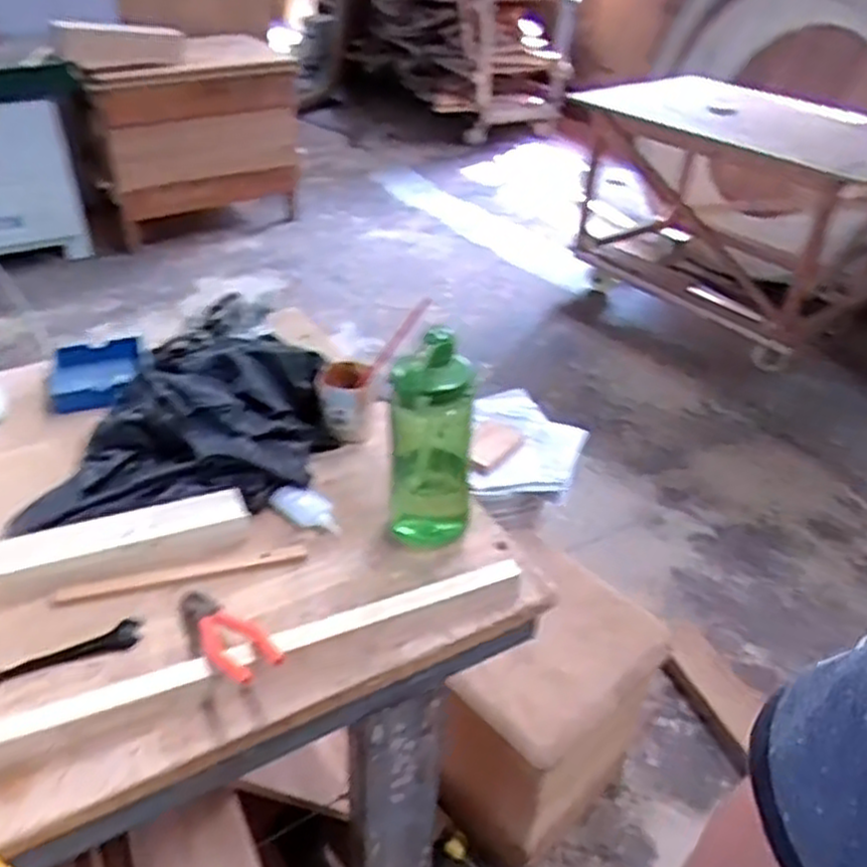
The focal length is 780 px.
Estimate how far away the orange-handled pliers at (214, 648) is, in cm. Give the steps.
Edge pixels: (179, 603), (281, 662)
Real size across the line of sight ≈ 12.4 cm
Size in the image = √((281 − 179)² + (662 − 603)²) = 118 px
Distance from the camera = focal length × real size ÷ size in the image = 780 × 12.4 ÷ 118 = 82.0 cm
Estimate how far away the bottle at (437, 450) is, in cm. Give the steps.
Edge pixels: (433, 326), (430, 548)
Real size across the line of sight ≈ 26.6 cm
Size in the image = √((433 − 430)² + (548 − 326)²) = 222 px
Distance from the camera = focal length × real size ÷ size in the image = 780 × 26.6 ÷ 222 = 93.5 cm
